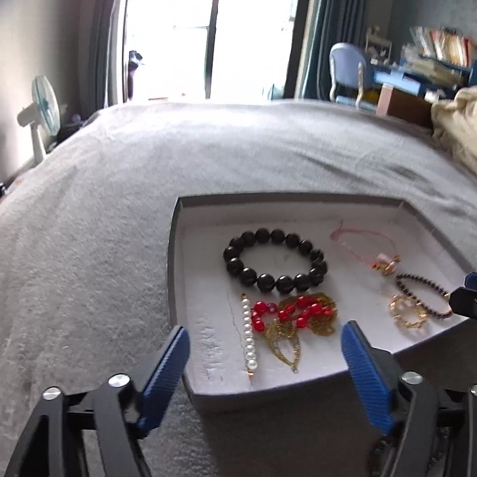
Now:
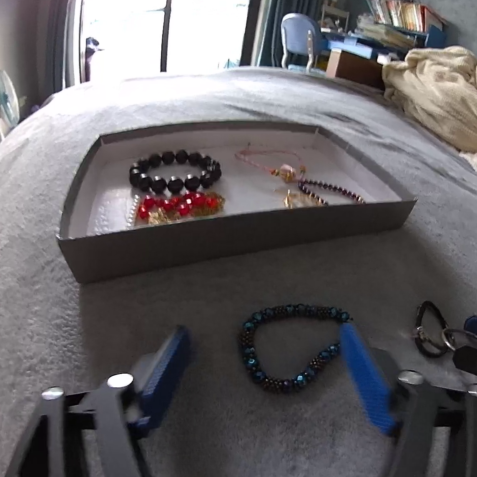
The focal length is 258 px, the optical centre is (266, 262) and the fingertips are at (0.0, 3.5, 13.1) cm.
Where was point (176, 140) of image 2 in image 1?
[266, 211]
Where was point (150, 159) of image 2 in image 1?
[244, 238]
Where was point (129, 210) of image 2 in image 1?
[238, 316]
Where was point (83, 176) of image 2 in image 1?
[173, 261]
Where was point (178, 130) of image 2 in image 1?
[270, 200]
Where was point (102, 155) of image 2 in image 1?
[182, 221]
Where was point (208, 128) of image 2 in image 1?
[301, 200]
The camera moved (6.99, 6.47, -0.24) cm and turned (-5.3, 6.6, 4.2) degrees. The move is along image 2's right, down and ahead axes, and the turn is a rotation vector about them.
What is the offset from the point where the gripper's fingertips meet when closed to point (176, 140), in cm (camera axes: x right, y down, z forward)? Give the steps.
Match in image 1: (266, 211)
Lens distortion: too large to triangulate
Estimated depth ≈ 26.0 cm
Right of the camera ≈ -10.5 cm
Down from the camera ≈ -14.2 cm
From the fingertips = (right, down, depth) − fingertips = (-10.5, -14.2, 26.0) − (0.0, 3.5, 13.1) = (-10.5, -17.7, 12.9) cm
Between the fingers? no
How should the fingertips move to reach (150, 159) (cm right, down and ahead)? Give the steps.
Match in image 1: (244, 238)
Lens distortion: too large to triangulate
Estimated depth ≈ 22.9 cm
Right of the camera ≈ -11.9 cm
Down from the camera ≈ -10.5 cm
From the fingertips = (right, down, depth) − fingertips = (-11.9, -10.5, 22.9) − (0.0, 3.5, 13.1) = (-11.9, -14.0, 9.8) cm
Between the fingers? no
